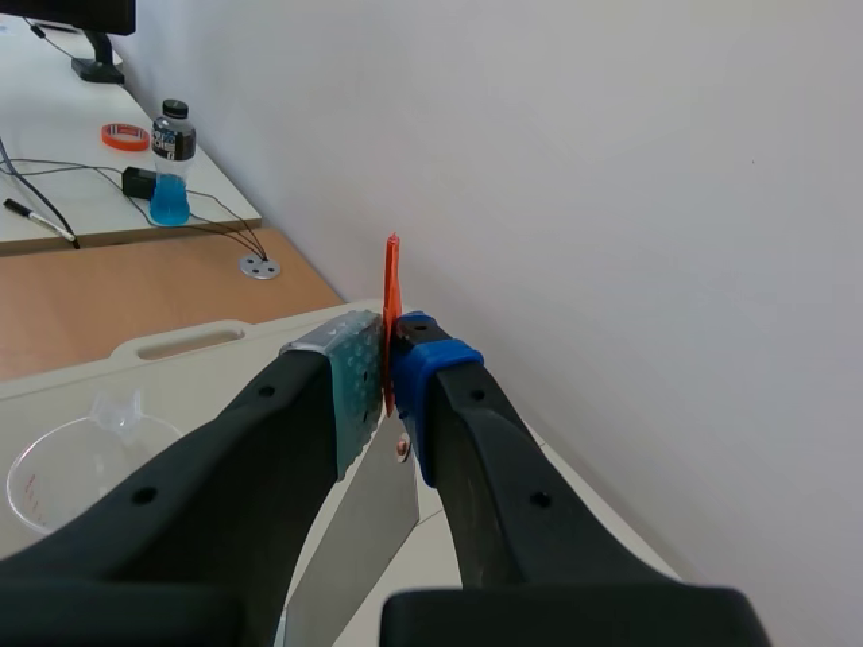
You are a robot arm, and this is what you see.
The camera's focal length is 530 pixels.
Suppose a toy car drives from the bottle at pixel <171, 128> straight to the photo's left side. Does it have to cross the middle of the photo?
no

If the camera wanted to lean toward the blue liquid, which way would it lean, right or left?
left

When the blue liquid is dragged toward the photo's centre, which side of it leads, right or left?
right

